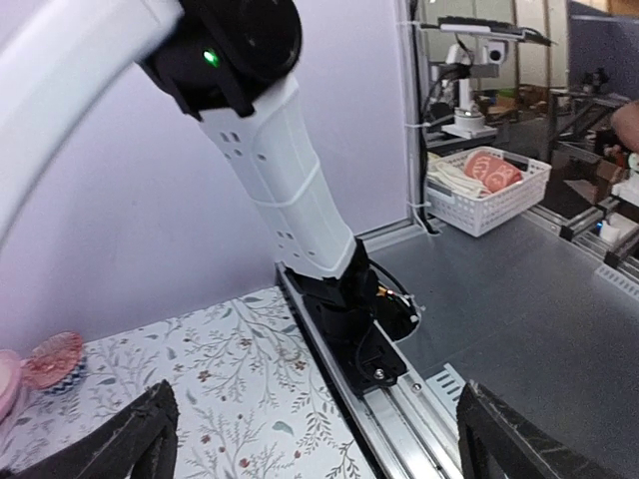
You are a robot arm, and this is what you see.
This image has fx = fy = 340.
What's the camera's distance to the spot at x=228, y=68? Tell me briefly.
Somewhere near 6.6 inches.

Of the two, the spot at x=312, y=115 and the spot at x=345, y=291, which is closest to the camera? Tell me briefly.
The spot at x=345, y=291, I think.

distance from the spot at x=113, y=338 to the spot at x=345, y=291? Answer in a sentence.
It comes to 16.3 inches.

